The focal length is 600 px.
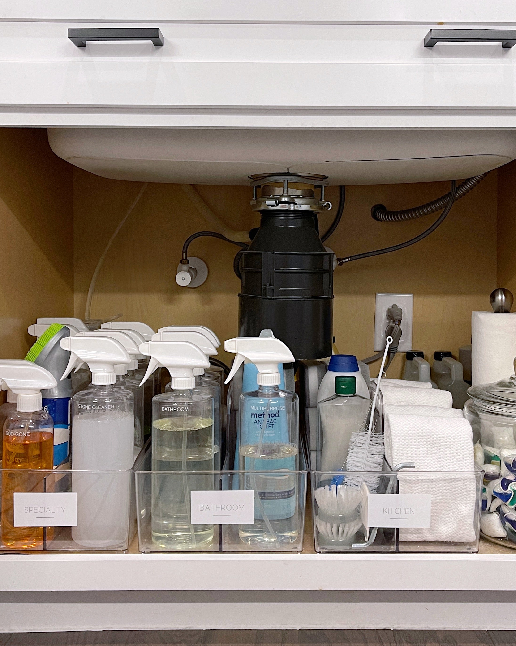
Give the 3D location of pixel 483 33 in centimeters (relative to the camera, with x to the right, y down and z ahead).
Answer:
(26, -34, 66)

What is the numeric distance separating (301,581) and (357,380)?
304mm

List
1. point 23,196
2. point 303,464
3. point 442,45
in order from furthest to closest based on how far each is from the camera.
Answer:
point 23,196 > point 303,464 > point 442,45

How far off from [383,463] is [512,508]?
172 millimetres

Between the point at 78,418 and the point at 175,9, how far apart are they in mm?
518

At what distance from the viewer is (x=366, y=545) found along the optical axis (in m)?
0.75

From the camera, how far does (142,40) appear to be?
70 centimetres

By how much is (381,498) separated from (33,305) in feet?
2.19

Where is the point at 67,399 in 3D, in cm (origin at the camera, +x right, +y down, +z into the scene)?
(-26, 11, 86)

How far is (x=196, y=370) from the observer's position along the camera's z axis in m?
0.79

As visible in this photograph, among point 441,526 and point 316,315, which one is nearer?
point 441,526

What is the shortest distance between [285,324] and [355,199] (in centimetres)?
46

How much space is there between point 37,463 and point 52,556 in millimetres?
115

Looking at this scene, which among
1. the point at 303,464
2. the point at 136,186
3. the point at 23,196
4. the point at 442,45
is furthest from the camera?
the point at 136,186

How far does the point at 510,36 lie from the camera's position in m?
0.66

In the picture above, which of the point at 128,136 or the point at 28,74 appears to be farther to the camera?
the point at 128,136

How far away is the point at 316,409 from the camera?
100cm

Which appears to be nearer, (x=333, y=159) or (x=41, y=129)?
(x=333, y=159)

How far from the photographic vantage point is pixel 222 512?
732 millimetres

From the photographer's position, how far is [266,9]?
70 cm

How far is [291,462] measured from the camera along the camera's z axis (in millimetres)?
770

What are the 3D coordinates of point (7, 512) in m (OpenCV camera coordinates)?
(-0.31, 0.23, 0.78)

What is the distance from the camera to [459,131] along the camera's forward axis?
0.81 m
